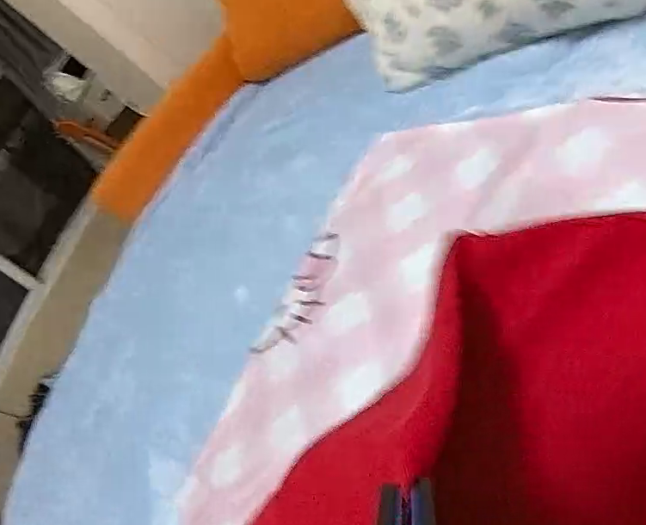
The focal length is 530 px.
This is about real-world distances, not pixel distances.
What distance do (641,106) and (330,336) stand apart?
23.2 cm

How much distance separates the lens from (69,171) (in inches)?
103.56

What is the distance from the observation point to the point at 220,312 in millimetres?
474

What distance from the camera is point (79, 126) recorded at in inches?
75.68

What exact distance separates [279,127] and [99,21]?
2.703ft

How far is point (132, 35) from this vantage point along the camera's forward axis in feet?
4.030

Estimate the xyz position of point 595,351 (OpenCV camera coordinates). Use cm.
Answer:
(10.5, 3.2, 18.3)

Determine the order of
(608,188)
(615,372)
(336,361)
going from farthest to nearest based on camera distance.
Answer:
(336,361), (608,188), (615,372)

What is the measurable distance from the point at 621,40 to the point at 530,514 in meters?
0.343

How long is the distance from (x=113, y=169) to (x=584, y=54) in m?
0.868

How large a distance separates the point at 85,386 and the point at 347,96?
0.515 meters

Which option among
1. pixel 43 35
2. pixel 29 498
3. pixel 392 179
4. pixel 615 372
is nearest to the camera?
pixel 615 372

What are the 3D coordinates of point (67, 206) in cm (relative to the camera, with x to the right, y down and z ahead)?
(-138.0, -35.2, 262.8)

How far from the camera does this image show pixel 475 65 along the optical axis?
446 mm

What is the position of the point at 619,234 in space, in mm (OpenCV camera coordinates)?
(127, -16, 205)

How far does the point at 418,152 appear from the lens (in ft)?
1.302

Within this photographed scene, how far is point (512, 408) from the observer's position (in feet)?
0.631

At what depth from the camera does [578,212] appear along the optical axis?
241 mm

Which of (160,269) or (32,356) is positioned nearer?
(160,269)

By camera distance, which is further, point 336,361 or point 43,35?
point 43,35

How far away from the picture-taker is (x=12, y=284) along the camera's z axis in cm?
244.5

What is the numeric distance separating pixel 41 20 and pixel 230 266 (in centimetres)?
124.5

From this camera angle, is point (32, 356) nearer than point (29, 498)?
No
